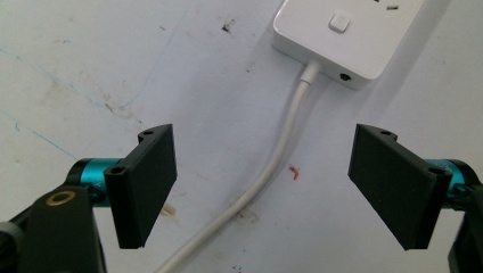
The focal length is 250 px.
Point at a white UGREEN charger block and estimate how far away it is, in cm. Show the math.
Pixel: (344, 32)
Endpoints: (272, 44), (399, 44)
Size in the image = 399 − 272 = 127 px
Actual size ≈ 9.0 cm
Distance = focal length × actual size / size in the image = 250 × 9.0 / 127 = 17.7 cm
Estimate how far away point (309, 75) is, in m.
0.189
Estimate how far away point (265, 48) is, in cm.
21.1
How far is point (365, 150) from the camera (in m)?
0.102
